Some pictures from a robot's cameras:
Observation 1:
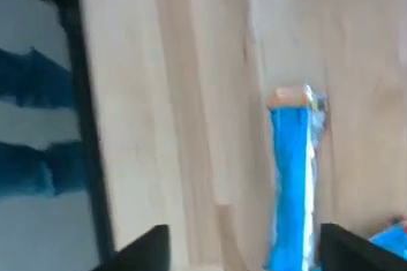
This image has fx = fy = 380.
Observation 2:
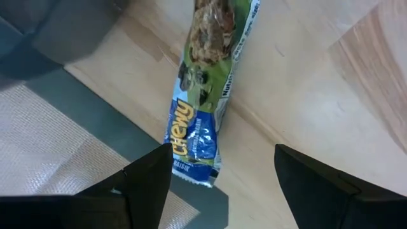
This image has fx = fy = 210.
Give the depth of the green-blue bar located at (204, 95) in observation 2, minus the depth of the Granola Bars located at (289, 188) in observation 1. -14 cm
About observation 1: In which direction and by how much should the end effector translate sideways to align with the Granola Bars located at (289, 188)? right 4 cm
